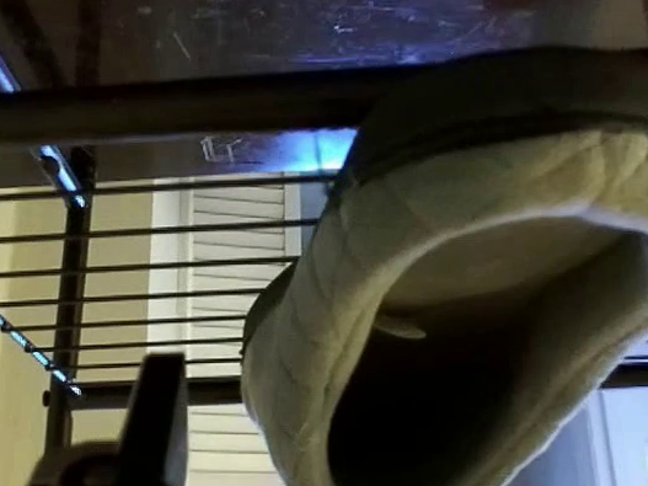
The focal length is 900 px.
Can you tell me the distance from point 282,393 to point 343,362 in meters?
0.025

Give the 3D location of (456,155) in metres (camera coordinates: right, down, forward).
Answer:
(0.026, -0.017, 0.179)

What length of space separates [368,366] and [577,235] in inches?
3.79

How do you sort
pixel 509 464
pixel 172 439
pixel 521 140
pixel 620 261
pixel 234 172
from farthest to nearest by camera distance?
pixel 234 172, pixel 509 464, pixel 620 261, pixel 521 140, pixel 172 439

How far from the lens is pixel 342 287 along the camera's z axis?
8.27 inches

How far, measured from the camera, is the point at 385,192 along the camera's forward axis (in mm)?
189

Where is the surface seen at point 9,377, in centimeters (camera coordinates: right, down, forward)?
(-45.3, 19.3, 126.5)

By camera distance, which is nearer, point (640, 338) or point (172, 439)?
point (172, 439)

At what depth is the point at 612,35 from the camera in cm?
44.6

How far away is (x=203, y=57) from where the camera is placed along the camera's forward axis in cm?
45.4

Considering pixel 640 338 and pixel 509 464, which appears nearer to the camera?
pixel 640 338

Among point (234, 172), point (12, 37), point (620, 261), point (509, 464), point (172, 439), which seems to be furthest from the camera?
point (234, 172)

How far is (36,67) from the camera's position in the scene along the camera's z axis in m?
0.459

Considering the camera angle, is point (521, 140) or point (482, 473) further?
point (482, 473)

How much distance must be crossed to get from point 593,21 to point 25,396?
1.043 meters

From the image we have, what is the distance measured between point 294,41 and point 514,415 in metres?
0.244

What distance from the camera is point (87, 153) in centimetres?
52.4

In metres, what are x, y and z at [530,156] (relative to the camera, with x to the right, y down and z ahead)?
(0.039, -0.016, 0.174)

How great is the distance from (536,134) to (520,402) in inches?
4.21

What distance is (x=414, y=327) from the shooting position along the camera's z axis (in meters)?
0.271

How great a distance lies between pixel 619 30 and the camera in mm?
442

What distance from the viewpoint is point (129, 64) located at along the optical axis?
46.0 centimetres
